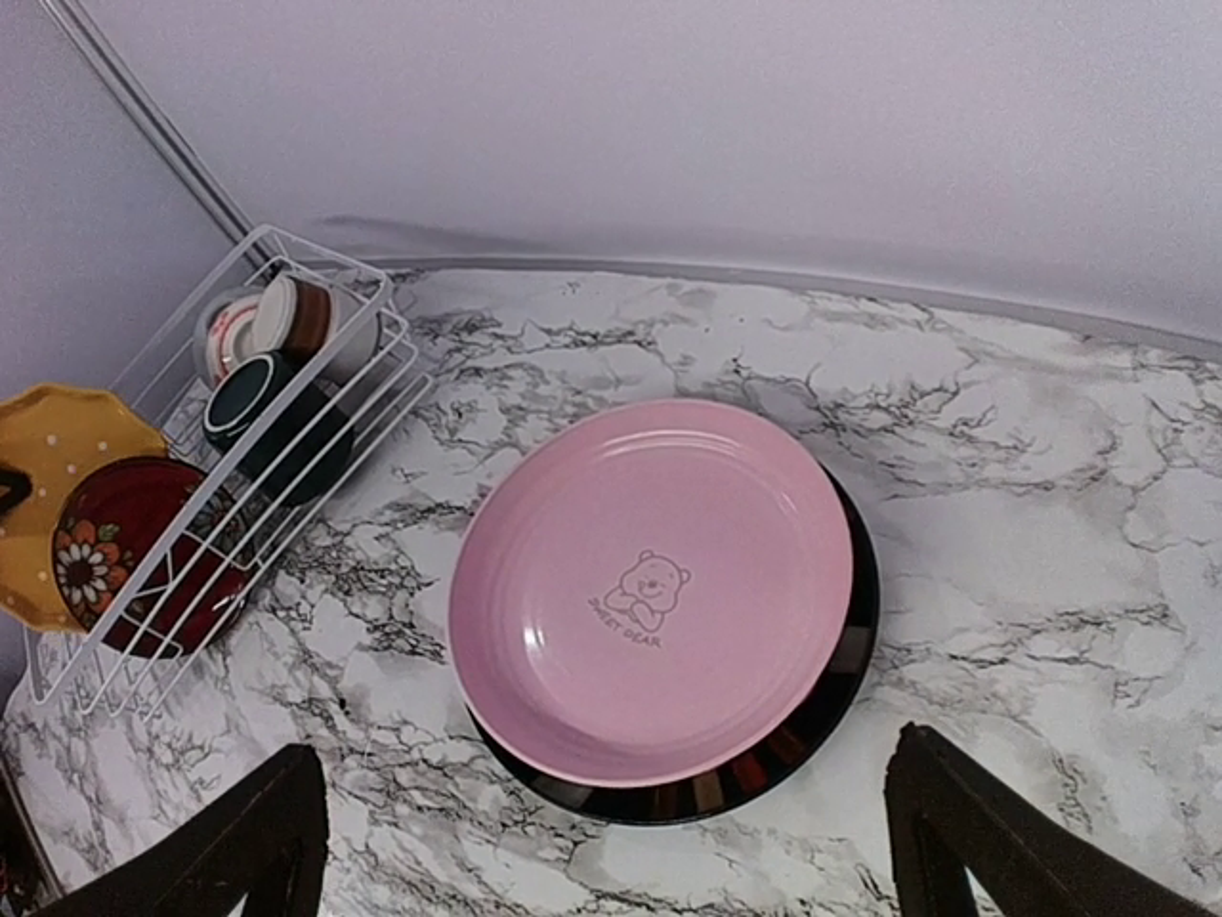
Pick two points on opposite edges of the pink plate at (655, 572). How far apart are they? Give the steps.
Actual span ≈ 19.4 cm
Opposite edges: (492, 732), (808, 455)
Apparent span = √((808 - 492)² + (732 - 455)²) = 420 px
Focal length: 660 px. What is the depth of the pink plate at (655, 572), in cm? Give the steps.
Distance from the camera = focal length × actual span / apparent span = 660 × 19.4 / 420 = 30.5 cm
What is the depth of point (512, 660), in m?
0.319
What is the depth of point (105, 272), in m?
0.639
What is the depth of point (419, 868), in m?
0.303
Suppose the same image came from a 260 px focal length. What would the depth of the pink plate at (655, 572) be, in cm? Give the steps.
Distance from the camera = focal length × actual span / apparent span = 260 × 19.4 / 420 = 12.0 cm
